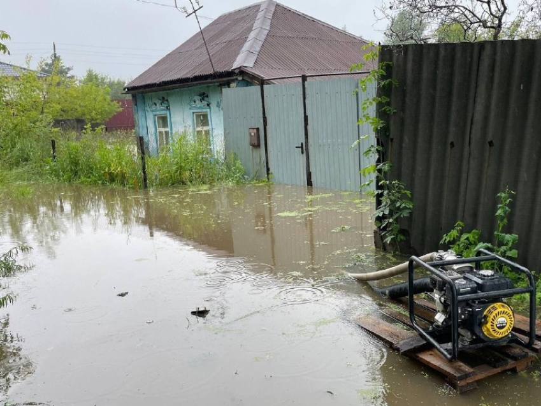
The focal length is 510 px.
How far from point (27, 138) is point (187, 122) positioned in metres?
5.16

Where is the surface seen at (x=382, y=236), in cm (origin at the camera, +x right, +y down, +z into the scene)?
(135, 41, 612)

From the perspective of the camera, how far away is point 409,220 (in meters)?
5.77

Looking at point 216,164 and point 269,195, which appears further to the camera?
point 216,164

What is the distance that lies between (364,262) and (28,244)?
5.02 metres

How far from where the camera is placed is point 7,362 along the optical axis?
391cm

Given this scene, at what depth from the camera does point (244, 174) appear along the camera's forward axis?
41.4 feet

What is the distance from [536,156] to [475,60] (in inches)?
43.7

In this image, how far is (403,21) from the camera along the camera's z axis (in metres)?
10.1

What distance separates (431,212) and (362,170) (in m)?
0.91

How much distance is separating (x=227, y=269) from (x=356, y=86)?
5.19 m

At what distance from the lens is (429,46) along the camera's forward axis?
5281 millimetres

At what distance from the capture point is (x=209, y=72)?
1378 cm

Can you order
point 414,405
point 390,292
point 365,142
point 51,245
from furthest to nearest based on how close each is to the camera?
point 365,142, point 51,245, point 390,292, point 414,405

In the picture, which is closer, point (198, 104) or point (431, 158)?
point (431, 158)

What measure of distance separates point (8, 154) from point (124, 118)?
30.0 meters

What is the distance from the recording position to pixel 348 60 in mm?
16109

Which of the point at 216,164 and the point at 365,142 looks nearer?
the point at 365,142

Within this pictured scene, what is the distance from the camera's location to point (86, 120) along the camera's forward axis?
34.0 metres

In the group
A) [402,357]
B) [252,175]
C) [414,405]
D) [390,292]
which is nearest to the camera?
[414,405]

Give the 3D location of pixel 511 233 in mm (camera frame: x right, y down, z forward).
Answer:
(2249, 286, 4750)

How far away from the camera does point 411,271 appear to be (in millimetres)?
3713

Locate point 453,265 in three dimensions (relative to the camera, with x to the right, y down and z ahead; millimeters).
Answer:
(1336, 456, 3717)
